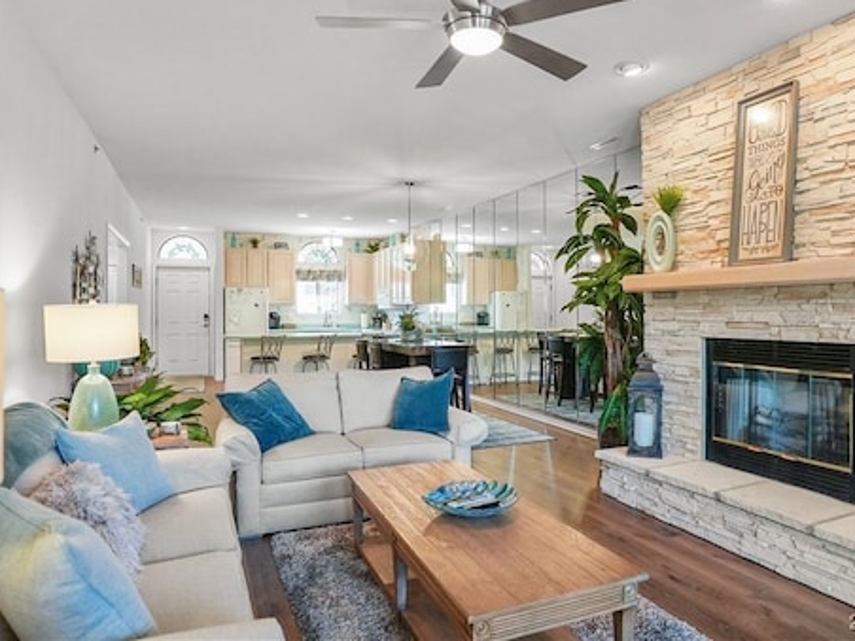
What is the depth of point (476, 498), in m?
2.445
